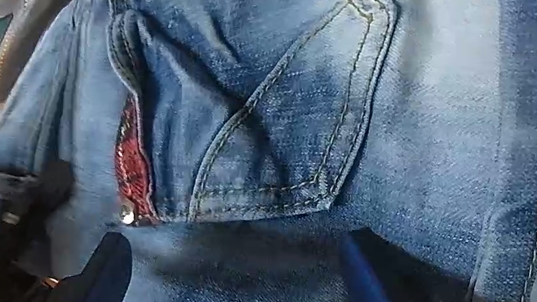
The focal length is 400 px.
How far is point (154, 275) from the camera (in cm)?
13.9
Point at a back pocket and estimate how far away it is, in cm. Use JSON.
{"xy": [248, 49], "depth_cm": 13.6}
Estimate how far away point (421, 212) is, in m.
0.094
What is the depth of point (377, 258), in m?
0.091
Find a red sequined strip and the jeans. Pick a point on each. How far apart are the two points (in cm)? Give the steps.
Red sequined strip: at (129, 158), depth ≈ 15.6 cm
Jeans: at (460, 28), depth ≈ 9.1 cm
Gap in the image plane ≈ 10.9 cm
Depth gap = 15.6 - 9.1 = 6.5 cm
Total distance = √(gap in the image plane² + depth gap²) = √(10.9² + 6.5²) = 12.7 cm
